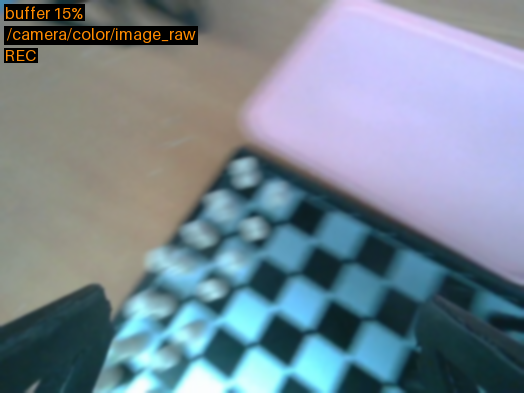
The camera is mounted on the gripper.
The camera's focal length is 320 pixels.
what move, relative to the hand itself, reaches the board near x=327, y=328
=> 4.7 centimeters right, 12.7 centimeters down and 10.7 centimeters forward, relative to the hand.
